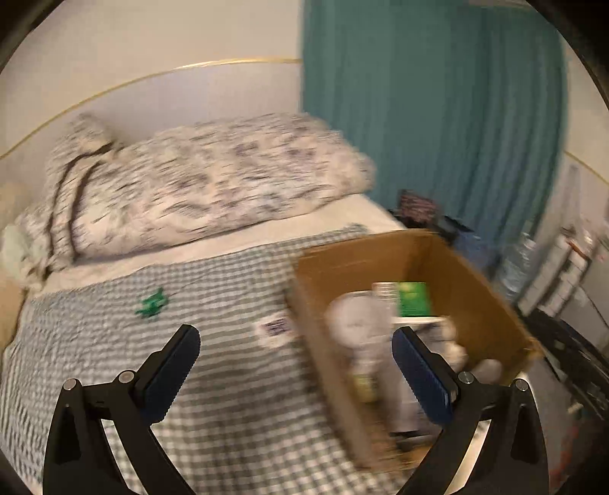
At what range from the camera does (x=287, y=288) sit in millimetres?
448

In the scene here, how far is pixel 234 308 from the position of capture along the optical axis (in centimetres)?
41.7

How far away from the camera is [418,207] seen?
1.731 m

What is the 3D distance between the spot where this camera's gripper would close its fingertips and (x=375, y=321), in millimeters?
107

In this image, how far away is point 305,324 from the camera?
278 mm

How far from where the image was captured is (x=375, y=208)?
72.0 cm

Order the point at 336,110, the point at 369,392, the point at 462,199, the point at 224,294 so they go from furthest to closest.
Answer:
1. the point at 462,199
2. the point at 336,110
3. the point at 224,294
4. the point at 369,392

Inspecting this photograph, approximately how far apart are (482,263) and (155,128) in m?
2.231

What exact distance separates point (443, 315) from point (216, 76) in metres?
1.311

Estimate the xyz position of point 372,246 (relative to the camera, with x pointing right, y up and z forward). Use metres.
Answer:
(0.112, 0.021, 0.333)

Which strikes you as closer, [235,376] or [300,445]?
[300,445]

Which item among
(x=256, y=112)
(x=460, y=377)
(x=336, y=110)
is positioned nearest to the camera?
(x=460, y=377)

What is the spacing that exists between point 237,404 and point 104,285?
0.450m

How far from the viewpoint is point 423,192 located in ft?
5.898

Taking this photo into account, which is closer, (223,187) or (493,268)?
(223,187)

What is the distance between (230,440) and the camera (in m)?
0.235

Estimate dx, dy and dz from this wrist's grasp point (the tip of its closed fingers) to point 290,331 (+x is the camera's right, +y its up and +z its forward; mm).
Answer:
(-9, -79, 239)

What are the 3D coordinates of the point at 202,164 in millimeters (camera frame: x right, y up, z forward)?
(-273, 282, 609)

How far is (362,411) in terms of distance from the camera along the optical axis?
0.154m

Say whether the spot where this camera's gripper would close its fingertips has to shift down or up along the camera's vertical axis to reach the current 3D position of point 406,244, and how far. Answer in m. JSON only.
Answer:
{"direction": "up", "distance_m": 0.061}

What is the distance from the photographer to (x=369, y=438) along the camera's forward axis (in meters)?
0.140

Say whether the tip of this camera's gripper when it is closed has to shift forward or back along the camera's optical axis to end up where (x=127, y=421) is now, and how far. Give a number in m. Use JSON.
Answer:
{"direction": "back", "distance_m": 0.088}

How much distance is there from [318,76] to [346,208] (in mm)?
938

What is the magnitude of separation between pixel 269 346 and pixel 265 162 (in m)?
0.523

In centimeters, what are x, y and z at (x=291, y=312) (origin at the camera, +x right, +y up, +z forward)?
(-0.8, -8.9, 39.8)

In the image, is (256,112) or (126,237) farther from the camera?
(256,112)

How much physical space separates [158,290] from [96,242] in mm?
238
